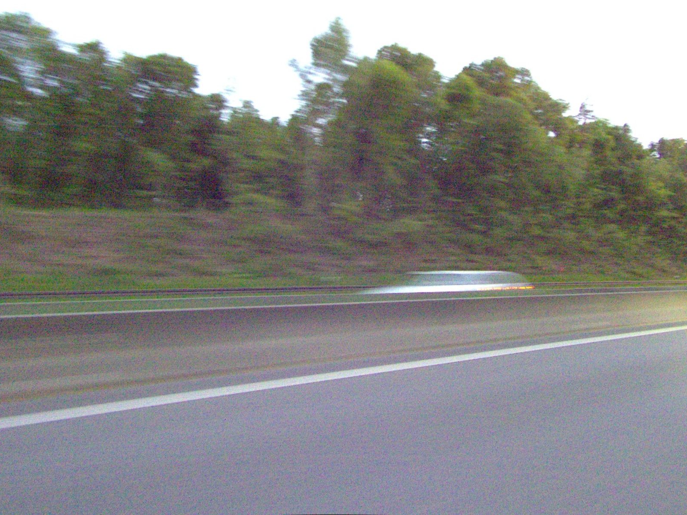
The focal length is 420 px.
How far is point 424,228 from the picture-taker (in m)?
48.0

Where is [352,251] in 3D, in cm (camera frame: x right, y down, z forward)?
(78, -52, 3784)

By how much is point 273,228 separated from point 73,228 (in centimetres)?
1446

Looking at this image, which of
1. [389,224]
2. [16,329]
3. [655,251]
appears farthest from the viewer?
[655,251]

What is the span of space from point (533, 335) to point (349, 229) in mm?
33546

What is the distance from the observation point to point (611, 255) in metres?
64.3

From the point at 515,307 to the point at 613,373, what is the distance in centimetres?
274

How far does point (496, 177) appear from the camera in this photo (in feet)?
161

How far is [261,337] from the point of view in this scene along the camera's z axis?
5812 millimetres

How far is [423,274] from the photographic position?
3742cm

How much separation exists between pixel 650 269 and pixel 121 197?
75.6m

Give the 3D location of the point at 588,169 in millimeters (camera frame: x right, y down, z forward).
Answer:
(37492, -12967, 65597)

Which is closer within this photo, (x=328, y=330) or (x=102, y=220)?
(x=328, y=330)

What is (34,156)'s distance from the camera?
4950 centimetres

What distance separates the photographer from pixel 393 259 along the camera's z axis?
3921 cm

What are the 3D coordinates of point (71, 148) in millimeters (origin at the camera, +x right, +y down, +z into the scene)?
(-37316, -14312, 57420)

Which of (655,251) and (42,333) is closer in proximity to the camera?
(42,333)

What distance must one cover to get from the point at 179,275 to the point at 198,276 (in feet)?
4.05

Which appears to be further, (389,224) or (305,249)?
(389,224)

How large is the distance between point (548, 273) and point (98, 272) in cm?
4421

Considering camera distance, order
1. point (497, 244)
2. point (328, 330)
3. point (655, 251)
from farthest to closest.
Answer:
1. point (655, 251)
2. point (497, 244)
3. point (328, 330)

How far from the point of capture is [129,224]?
1221 inches

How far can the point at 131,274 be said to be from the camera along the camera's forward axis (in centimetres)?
2562
